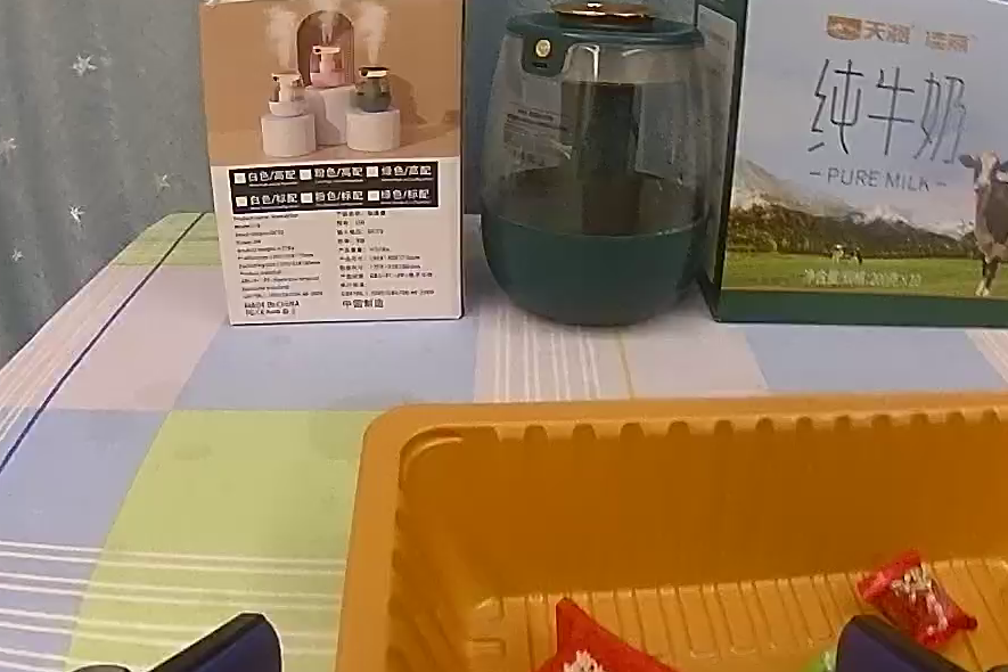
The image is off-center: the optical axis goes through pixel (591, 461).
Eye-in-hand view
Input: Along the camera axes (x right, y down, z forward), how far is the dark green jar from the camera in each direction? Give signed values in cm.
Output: [1.8, -14.5, 40.7]
